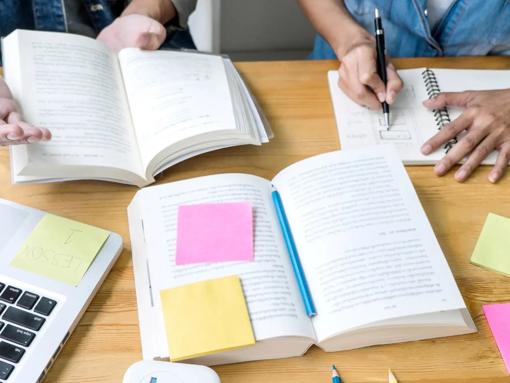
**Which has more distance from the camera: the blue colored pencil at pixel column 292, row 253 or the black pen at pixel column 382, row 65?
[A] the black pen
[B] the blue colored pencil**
A

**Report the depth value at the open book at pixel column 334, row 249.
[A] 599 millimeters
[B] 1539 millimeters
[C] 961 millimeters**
A

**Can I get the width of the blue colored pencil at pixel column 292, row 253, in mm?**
7 millimeters.

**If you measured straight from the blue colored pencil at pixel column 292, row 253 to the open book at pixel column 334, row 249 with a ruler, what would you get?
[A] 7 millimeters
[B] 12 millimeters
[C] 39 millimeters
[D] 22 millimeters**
C

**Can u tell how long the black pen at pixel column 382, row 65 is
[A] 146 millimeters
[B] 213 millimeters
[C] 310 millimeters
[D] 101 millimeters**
A

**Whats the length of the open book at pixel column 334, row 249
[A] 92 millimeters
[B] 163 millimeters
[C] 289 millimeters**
C

